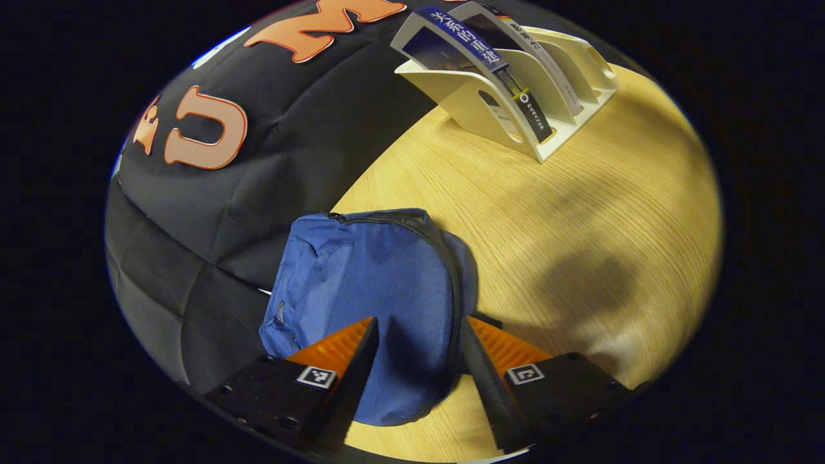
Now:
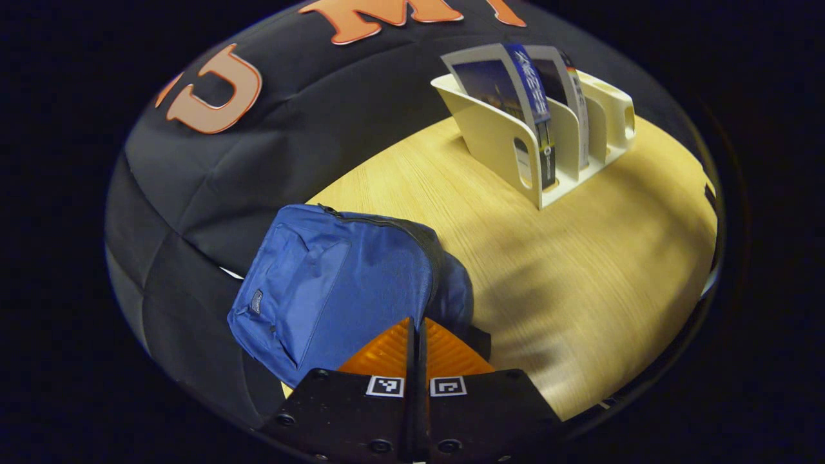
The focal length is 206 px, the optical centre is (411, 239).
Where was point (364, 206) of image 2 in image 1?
[373, 204]
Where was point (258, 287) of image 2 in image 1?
[281, 298]
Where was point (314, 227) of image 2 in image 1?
[322, 234]
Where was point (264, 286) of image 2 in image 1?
[285, 297]
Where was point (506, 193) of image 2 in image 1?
[503, 155]
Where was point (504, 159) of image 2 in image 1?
[486, 120]
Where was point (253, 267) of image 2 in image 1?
[277, 281]
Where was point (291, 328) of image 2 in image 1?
[305, 332]
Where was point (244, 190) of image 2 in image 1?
[265, 213]
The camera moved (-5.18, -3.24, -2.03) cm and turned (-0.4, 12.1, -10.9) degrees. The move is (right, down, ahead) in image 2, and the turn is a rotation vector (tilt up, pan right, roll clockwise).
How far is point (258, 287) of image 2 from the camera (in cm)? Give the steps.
Match in image 1: (281, 298)
Lens distortion: too large to triangulate
Depth ≈ 28.5 cm
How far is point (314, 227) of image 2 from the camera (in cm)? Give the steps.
Match in image 1: (322, 234)
Lens distortion: small
Corrected for the turn = (322, 234) rotated by (0.4, -12.1, 10.9) degrees = (268, 209)
Parallax in x = 268 - 314 = -46 px
Pixels from centre = 268 - 411 = -143 px
Depth = (focal length * move right - pixels from centre * move ahead) / parallax = (206 * (-5.18) - (-143) * (-2.03)) / (-46) = (-1067.08 - 290.29) / (-46) = -1357.37 / (-46) = 29.5 cm
